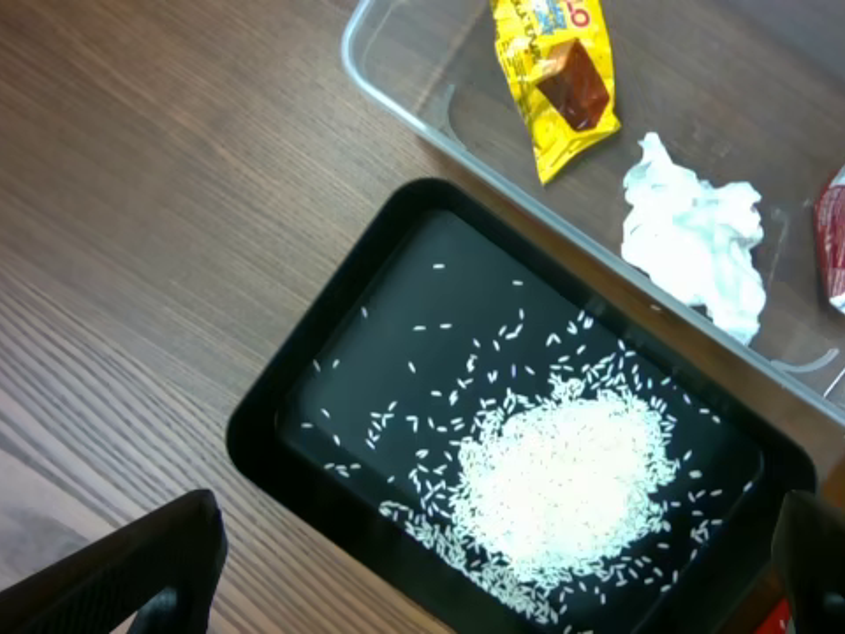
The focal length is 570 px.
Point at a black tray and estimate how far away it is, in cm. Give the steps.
Location: (439, 270)
Opposite edges: (416, 599), (624, 318)
Size in the image = sqrt((624 - 416)^2 + (599 - 318)^2) = 350 px
Real size ≈ 20.1 cm
Depth = focal length * real size / size in the image = 570 * 20.1 / 350 = 32.7 cm
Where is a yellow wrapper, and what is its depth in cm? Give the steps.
Location: (551, 36)
Opposite edges: (512, 93), (614, 70)
Size in the image = sqrt((614 - 512)^2 + (93 - 70)^2) = 105 px
Real size ≈ 5.3 cm
Depth = focal length * real size / size in the image = 570 * 5.3 / 105 = 28.8 cm
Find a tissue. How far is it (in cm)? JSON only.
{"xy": [692, 222], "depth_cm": 29.6}
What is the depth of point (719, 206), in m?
0.295
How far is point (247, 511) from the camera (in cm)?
33.9
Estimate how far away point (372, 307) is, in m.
0.332
